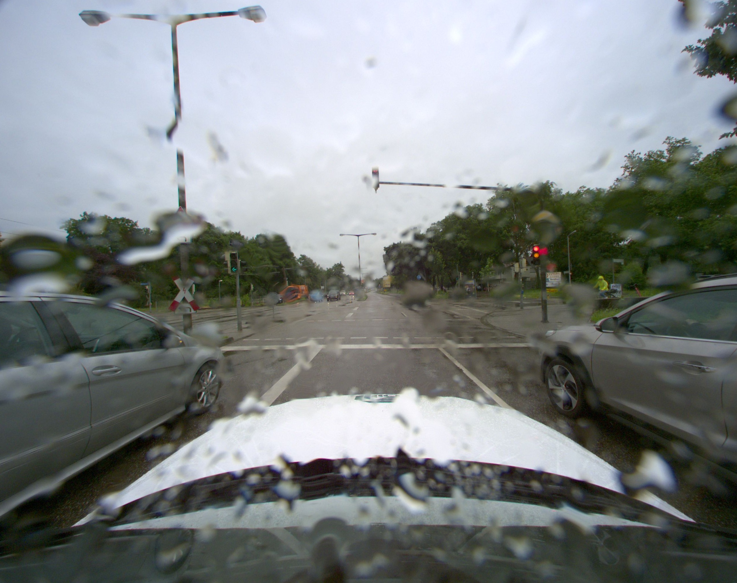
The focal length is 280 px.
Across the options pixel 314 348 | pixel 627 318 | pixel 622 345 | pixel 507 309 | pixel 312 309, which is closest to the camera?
pixel 622 345

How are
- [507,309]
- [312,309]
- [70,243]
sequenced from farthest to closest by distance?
[70,243]
[312,309]
[507,309]

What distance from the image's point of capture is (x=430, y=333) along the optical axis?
386 inches

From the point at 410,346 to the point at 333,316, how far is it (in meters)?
9.12

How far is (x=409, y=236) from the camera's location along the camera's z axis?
47903mm

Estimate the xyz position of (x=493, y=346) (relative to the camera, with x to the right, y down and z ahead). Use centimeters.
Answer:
(320, 150, 737)

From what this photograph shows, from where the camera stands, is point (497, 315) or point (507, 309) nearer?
point (497, 315)

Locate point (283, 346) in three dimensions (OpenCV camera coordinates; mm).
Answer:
(-2530, 1572, 7774)

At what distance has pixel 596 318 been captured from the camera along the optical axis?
106 inches

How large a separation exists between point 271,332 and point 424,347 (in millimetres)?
5988

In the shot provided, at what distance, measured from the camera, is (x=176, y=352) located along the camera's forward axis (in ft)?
10.1

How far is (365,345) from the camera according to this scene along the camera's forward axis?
25.2ft

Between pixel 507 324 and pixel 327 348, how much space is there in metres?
8.08

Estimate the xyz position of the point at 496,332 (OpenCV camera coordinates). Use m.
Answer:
(4.39, 1.50, 9.87)

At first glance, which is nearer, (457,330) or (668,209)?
(457,330)

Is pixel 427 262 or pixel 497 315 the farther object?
pixel 427 262

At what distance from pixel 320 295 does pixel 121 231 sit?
49.5 m

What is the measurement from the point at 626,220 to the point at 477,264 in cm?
2280

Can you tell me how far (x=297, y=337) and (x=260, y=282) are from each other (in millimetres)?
69379

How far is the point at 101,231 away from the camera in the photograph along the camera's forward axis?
58039 millimetres

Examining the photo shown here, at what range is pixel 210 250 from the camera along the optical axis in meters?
8.84

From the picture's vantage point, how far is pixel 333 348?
7.39 m

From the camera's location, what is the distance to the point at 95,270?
1661 inches
